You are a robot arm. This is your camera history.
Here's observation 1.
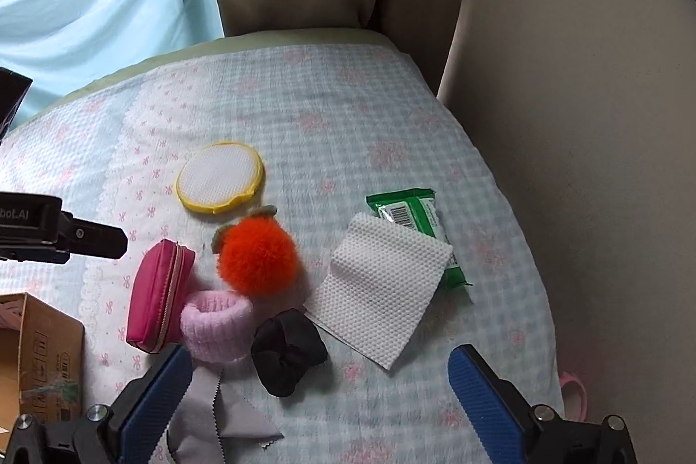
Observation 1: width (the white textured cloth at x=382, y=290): 9.7 cm
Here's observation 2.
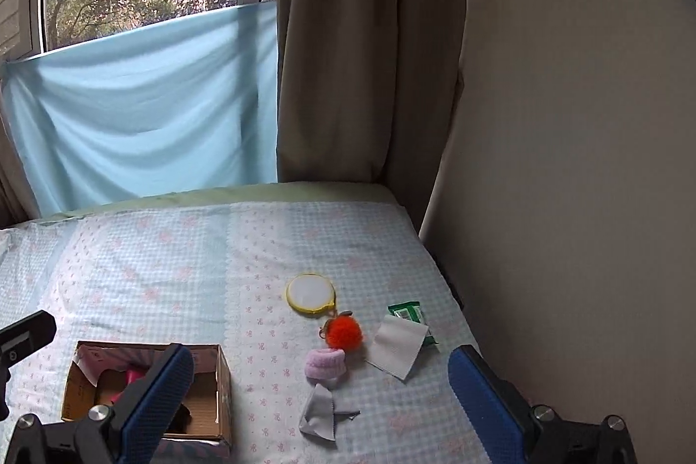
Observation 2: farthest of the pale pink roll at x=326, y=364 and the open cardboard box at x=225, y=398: The pale pink roll
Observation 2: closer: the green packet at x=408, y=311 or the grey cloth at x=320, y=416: The grey cloth
